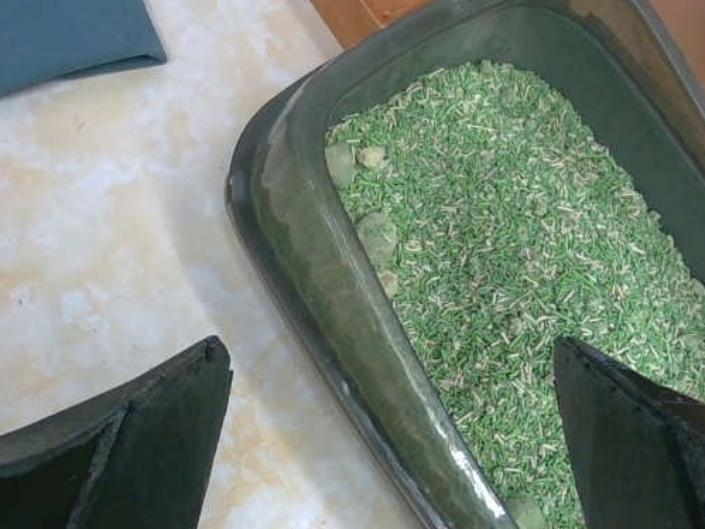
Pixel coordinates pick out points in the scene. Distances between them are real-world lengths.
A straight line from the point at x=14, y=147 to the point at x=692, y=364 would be 41.0 cm long.
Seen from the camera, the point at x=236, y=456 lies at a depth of 28.7 cm.
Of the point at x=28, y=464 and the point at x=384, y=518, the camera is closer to the point at x=28, y=464.
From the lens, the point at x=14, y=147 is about 30.9 cm away.
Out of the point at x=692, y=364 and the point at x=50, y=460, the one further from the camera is the point at x=692, y=364.
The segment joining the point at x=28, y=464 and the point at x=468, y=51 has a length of 34.8 cm.
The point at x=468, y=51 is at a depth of 35.6 cm.
